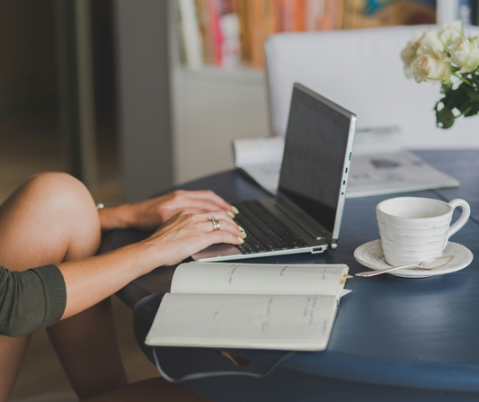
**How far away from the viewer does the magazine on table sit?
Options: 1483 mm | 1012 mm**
1483 mm

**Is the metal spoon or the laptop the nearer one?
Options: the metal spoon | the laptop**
the metal spoon

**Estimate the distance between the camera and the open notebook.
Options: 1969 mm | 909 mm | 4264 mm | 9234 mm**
909 mm

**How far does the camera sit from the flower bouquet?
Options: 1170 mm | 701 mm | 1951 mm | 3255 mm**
1170 mm

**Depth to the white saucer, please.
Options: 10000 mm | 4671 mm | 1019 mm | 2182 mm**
1019 mm

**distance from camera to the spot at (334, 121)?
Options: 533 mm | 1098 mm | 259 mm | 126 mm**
1098 mm

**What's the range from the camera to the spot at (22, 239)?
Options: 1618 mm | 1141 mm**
1141 mm

